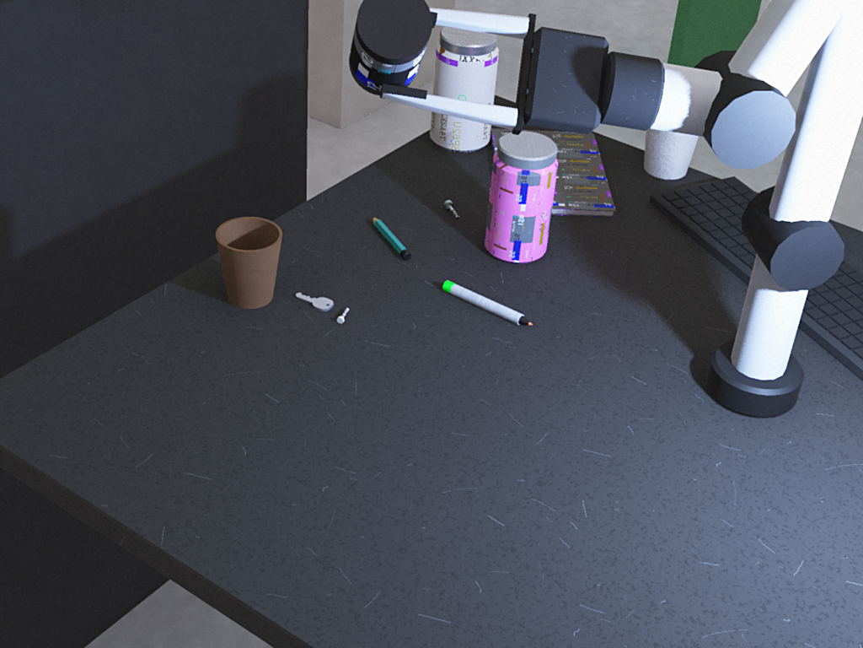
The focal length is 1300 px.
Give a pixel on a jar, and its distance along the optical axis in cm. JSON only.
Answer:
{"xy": [521, 197], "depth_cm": 141.7}

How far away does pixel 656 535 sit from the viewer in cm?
113.4

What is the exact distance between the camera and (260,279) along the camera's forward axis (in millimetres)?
1346

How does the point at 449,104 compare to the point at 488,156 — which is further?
the point at 488,156

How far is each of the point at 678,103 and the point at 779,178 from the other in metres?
0.186

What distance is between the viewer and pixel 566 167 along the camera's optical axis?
164.7 centimetres

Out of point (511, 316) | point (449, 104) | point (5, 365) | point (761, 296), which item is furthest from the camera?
point (5, 365)

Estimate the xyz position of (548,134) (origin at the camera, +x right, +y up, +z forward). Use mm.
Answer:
(154, 250, 1717)

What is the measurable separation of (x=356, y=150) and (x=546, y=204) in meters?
2.220

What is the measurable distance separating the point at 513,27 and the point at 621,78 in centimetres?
9.6

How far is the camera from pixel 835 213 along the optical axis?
11.462 feet

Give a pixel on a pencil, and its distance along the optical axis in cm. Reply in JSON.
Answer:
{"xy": [392, 240], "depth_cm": 148.0}

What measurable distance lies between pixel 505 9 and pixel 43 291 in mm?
3037

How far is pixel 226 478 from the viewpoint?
115.7cm

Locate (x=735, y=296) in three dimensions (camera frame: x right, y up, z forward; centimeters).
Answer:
(33.8, 3.0, 144.8)

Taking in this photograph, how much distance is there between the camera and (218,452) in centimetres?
118.4

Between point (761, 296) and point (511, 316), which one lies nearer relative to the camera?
point (761, 296)

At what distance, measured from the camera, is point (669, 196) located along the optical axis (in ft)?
5.210

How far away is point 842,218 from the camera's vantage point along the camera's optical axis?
136.62 inches
